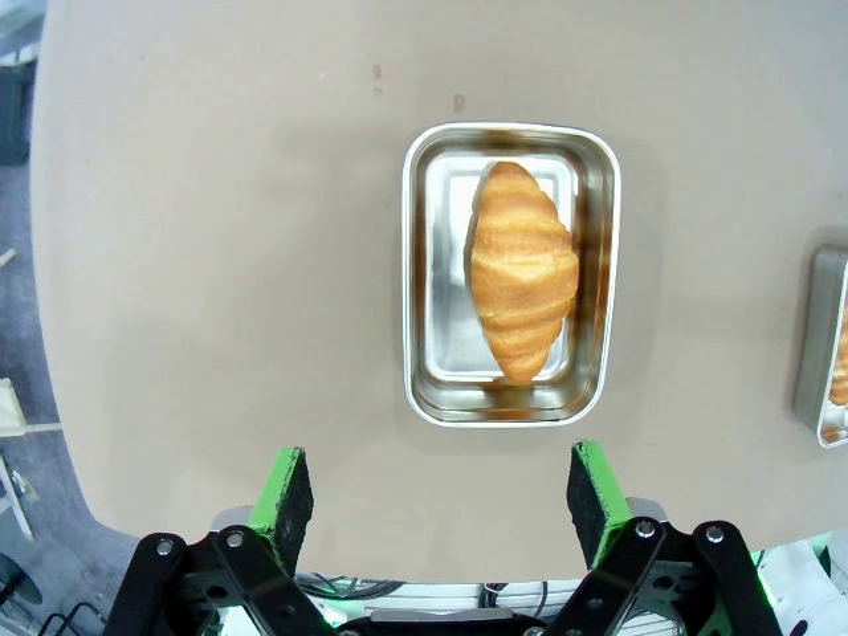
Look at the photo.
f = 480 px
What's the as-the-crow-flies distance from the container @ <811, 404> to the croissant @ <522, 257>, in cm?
~30.5 centimeters
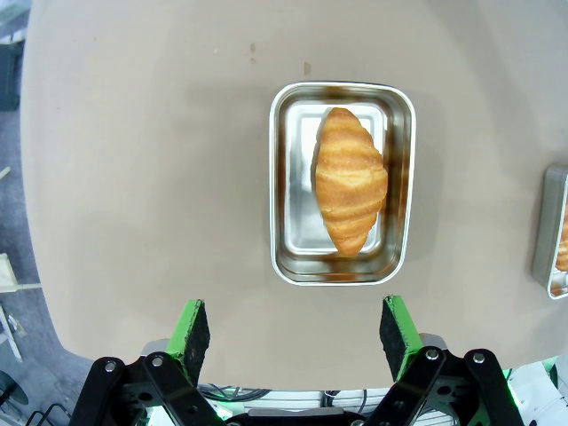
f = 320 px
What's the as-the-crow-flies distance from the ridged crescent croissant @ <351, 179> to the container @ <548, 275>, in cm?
~29.8 centimeters
